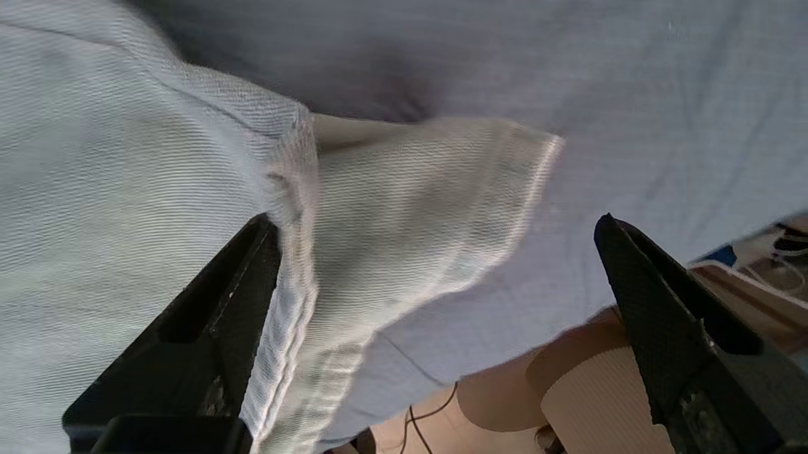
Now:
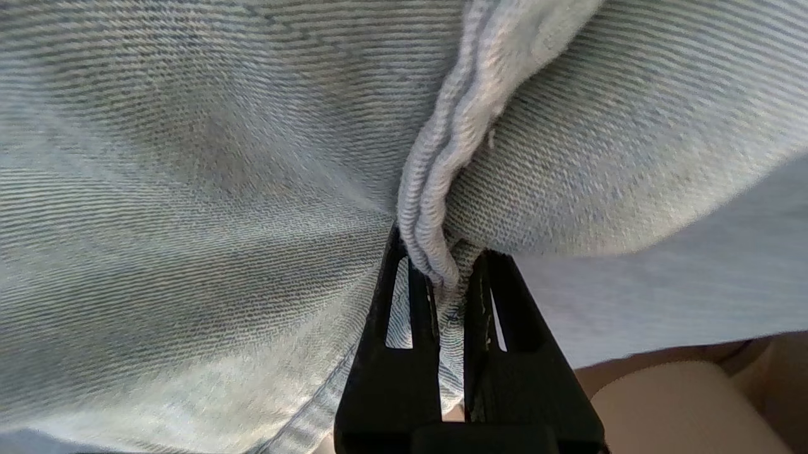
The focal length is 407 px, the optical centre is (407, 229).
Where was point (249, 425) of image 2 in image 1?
out of view
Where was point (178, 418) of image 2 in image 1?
out of view
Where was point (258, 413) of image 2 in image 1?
out of view
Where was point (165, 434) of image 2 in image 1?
out of view
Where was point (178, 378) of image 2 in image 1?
out of view
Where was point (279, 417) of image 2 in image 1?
out of view
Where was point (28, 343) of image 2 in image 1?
out of view
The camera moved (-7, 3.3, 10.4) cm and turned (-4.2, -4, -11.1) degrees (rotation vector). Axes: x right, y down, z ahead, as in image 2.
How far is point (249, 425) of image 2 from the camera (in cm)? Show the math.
In image 1: out of view, so can't triangulate
Depth by eye ≈ 16.1 cm
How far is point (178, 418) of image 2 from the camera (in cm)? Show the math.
In image 1: out of view, so can't triangulate
Depth by eye ≈ 15.0 cm
